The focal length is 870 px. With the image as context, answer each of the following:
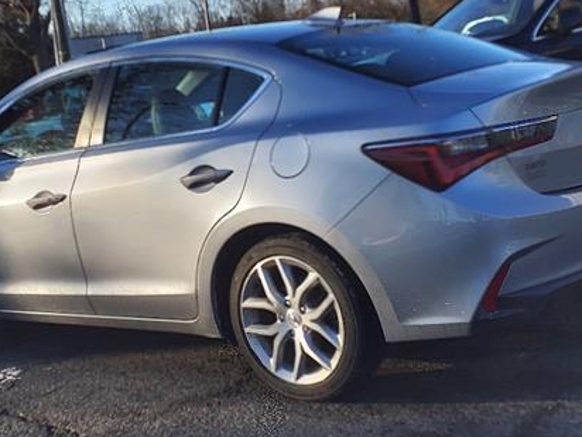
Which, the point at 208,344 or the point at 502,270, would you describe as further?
the point at 208,344

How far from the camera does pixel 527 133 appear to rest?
3.26 m

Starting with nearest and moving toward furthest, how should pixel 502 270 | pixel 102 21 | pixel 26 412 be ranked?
pixel 502 270 < pixel 26 412 < pixel 102 21

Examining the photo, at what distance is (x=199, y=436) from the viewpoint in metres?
3.47

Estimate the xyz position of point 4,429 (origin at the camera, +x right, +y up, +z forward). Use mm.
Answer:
(-1238, -911, 3759)

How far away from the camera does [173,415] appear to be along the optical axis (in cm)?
370

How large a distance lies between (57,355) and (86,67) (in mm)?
1563

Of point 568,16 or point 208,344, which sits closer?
point 208,344

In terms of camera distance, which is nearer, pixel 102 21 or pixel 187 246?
pixel 187 246

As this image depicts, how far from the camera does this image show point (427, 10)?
39.4 m

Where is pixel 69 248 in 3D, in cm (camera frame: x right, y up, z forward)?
(-104, -14, 406)

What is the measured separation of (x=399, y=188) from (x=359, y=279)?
40 cm

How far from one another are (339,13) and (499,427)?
2.23 meters

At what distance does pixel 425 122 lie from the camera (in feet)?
10.4

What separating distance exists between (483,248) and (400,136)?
1.62ft

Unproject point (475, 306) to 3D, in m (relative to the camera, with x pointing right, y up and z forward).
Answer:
(0.65, -0.31, 3.16)

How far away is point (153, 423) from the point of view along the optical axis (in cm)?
364

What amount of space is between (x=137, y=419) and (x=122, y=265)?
679 millimetres

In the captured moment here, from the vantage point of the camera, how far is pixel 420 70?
142 inches

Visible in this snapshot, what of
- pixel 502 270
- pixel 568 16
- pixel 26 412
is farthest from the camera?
pixel 568 16

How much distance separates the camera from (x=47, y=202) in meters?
4.09

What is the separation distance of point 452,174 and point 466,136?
0.15m

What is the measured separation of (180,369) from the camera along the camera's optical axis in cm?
421
